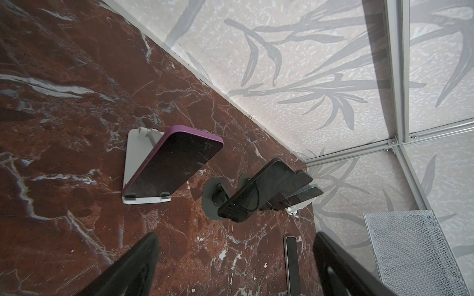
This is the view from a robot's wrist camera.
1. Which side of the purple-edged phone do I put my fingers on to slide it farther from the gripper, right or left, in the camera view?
right
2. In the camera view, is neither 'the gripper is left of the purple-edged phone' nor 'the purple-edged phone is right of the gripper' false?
no
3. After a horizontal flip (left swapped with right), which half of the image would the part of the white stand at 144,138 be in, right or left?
right
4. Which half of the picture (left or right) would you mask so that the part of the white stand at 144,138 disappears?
left
